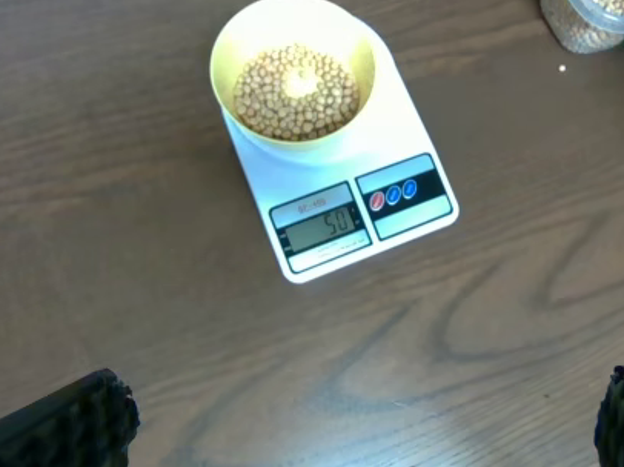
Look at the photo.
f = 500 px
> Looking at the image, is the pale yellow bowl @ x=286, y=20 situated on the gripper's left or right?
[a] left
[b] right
a
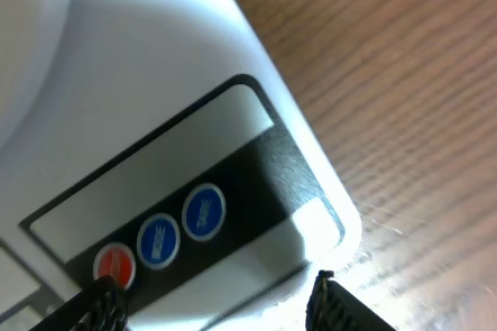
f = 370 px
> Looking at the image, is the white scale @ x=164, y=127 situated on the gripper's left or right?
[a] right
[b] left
b
